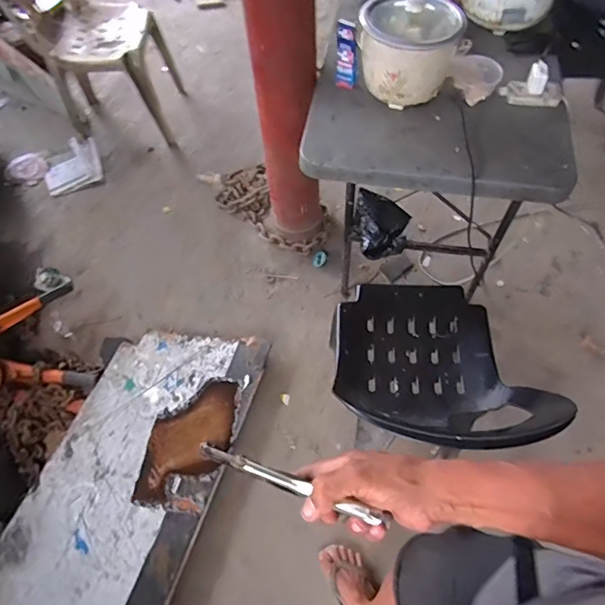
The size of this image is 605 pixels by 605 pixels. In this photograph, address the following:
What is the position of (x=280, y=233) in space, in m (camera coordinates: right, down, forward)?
(-0.082, -0.257, 1.731)

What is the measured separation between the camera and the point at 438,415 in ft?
3.506

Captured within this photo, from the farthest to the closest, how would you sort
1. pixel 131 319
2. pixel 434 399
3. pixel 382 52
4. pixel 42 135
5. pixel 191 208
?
1. pixel 42 135
2. pixel 191 208
3. pixel 131 319
4. pixel 434 399
5. pixel 382 52

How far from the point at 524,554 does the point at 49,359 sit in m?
1.590

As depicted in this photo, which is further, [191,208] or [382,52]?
[191,208]

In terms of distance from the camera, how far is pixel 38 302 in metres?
1.629

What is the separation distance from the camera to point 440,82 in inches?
43.25

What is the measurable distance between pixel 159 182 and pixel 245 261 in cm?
58.2

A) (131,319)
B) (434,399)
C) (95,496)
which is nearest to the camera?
(434,399)

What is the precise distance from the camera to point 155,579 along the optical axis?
1.239 metres

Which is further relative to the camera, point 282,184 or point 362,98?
point 282,184

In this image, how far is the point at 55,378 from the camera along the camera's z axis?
5.104 feet

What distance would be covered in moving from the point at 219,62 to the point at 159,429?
221.7 cm

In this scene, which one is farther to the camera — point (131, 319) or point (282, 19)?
point (131, 319)

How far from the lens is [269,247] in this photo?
174.2cm

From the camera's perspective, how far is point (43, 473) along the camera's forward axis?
1409mm

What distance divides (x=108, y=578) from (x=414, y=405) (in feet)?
2.995

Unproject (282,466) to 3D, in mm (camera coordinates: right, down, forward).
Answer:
(-58, 493, 1428)

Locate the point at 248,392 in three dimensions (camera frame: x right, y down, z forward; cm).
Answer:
(-16.6, 27.7, 147.3)

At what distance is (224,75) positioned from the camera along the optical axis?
2.309 meters

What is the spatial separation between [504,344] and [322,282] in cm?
64.8

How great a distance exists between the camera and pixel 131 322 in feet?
5.451

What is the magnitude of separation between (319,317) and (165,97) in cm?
147.5
